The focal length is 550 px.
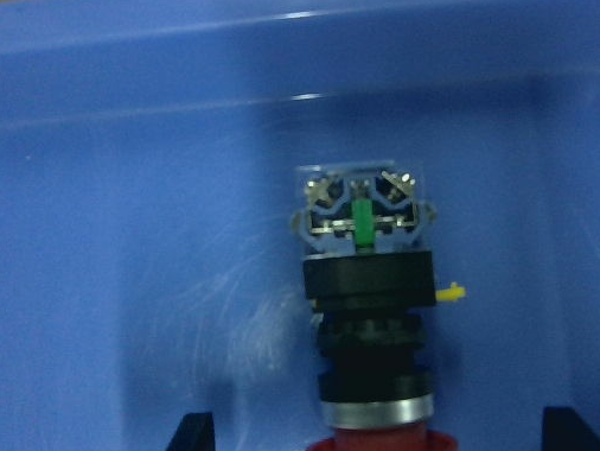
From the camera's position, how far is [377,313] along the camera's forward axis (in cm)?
13.6

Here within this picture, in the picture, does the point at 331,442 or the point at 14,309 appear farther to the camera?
the point at 14,309

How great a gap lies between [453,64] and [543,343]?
0.280ft

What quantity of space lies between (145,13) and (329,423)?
116 millimetres

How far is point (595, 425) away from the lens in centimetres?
15.3

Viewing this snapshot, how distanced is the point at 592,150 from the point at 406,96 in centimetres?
5.8

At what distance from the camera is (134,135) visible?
171mm

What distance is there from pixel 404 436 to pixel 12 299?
123 millimetres

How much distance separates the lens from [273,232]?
167 millimetres

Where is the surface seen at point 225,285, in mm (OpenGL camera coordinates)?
(-22, -18, -166)

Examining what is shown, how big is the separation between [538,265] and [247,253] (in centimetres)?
8.7

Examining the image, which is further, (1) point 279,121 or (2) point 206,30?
(1) point 279,121

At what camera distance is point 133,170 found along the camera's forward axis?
171 mm

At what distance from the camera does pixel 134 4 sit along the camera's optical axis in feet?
0.481

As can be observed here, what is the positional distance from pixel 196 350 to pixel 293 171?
0.200 ft

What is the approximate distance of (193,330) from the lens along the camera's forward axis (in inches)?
6.53

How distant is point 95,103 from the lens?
16.6 cm

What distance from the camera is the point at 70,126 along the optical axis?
17.2 centimetres

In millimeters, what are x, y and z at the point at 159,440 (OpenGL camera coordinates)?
(-41, -63, -164)

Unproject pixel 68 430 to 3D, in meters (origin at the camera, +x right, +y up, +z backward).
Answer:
(-0.069, -0.061, -0.167)

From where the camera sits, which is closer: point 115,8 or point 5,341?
point 115,8
